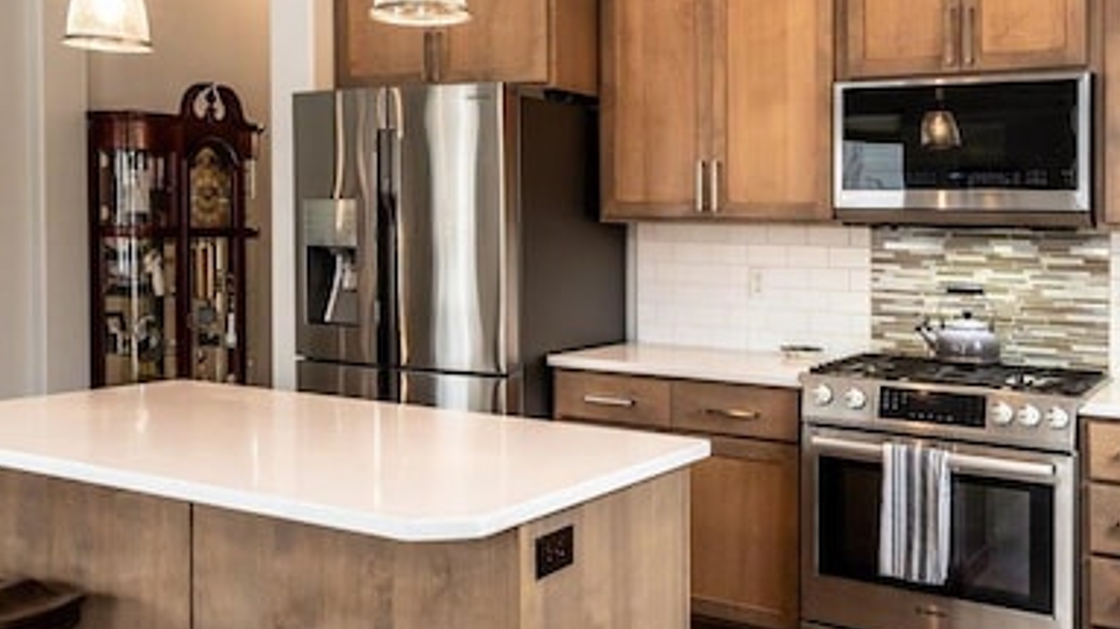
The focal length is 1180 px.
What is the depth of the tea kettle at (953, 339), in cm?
379.1
